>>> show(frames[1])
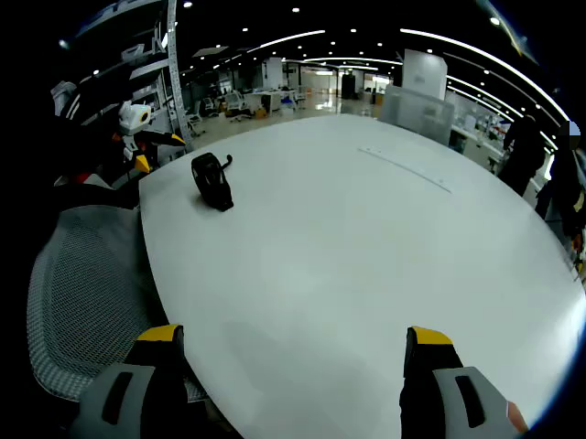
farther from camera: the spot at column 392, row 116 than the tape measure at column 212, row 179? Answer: Yes.
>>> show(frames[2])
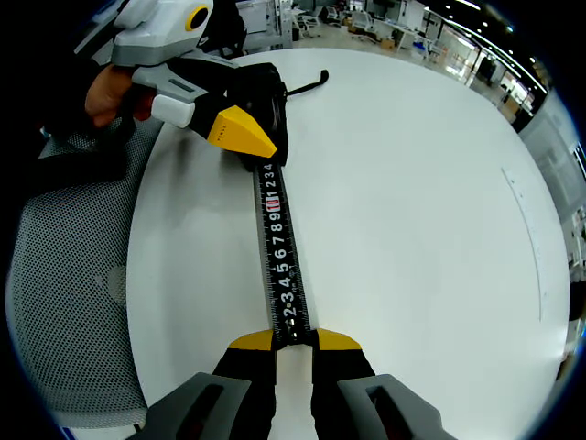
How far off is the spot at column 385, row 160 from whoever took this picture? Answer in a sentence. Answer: The depth is 176 mm.
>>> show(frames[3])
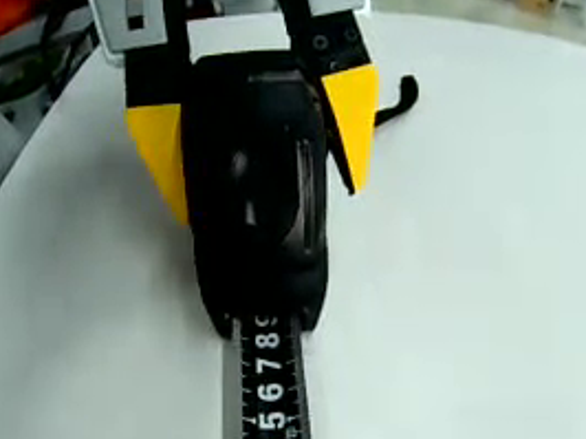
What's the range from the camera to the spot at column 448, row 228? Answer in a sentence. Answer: It's about 218 mm away.
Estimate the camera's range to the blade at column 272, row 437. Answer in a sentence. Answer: The camera is 123 mm from the blade at column 272, row 437.
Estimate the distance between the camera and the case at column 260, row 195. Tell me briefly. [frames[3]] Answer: About 150 mm.
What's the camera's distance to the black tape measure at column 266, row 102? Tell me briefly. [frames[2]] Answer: About 134 mm.
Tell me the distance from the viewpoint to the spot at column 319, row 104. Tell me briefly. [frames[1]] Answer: Approximately 4238 mm.
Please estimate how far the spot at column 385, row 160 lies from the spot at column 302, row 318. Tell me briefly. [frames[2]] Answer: Roughly 169 mm.
